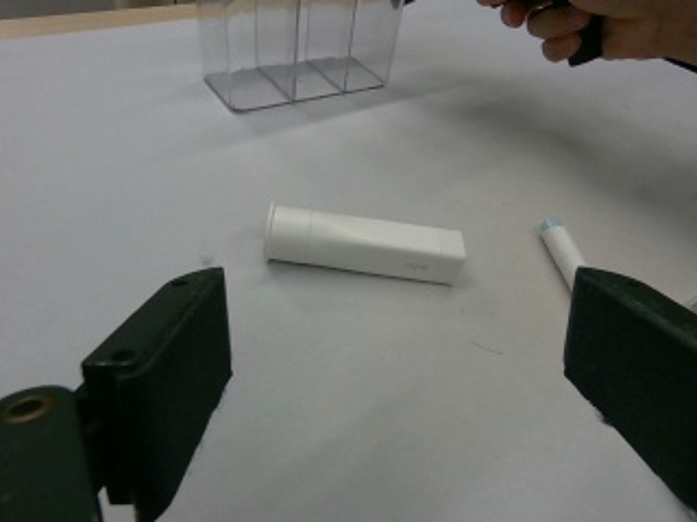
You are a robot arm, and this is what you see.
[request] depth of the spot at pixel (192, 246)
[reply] The camera is 0.217 m from the spot at pixel (192, 246).
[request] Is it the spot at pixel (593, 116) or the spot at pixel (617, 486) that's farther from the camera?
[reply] the spot at pixel (593, 116)
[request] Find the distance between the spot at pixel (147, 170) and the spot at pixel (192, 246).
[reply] Around 0.066 m, point to point.
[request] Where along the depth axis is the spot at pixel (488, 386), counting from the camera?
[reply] Its depth is about 0.184 m.
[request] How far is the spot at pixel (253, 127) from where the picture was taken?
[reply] Approximately 0.299 m.
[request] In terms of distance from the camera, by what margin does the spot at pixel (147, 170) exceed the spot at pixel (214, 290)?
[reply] Estimated 0.166 m.
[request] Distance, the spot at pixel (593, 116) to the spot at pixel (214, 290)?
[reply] Estimated: 0.383 m.
